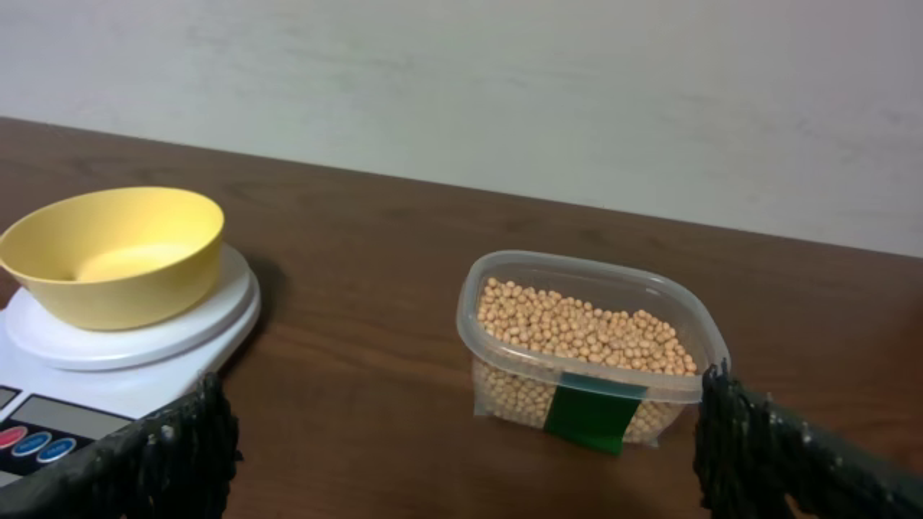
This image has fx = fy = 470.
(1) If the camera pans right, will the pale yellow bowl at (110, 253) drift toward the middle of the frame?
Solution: No
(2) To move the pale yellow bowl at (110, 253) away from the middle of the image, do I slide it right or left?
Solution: Left
